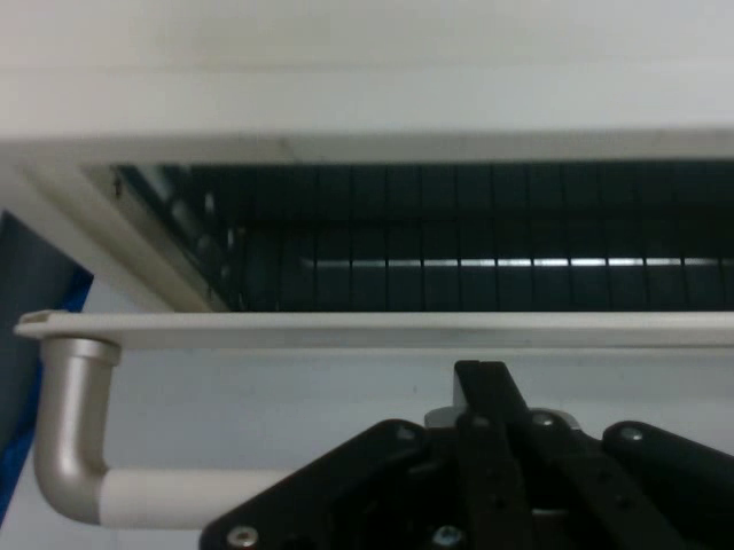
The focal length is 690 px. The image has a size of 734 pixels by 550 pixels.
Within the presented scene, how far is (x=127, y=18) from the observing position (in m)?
0.190

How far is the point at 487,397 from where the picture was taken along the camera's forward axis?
15.0cm

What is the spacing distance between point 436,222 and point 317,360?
0.411ft

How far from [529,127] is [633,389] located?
1.068ft

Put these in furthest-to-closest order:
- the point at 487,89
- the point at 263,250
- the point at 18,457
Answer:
the point at 18,457 → the point at 263,250 → the point at 487,89

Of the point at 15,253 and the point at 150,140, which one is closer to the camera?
the point at 150,140

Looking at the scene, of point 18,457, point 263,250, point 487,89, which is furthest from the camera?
point 18,457

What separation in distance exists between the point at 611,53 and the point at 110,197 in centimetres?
15.7

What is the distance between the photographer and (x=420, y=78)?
0.599 feet

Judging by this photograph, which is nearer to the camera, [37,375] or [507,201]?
[507,201]

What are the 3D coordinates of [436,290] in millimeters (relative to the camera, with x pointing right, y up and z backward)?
(46, -11, -467)

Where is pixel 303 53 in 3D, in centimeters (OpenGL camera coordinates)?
(-1.7, 5.9, -18.6)

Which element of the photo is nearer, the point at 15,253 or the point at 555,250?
the point at 555,250

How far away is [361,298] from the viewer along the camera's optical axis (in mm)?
468

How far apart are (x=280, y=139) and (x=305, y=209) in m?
0.288

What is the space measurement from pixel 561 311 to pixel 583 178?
97 millimetres

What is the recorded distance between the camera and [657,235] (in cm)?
46.9

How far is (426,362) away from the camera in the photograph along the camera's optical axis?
1.537 feet

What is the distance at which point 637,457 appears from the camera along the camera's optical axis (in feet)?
0.434

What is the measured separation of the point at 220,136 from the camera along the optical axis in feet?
0.598

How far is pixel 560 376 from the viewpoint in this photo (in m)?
0.460

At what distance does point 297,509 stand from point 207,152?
11.0 centimetres

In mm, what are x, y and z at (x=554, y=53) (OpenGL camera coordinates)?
(49, 58, -183)
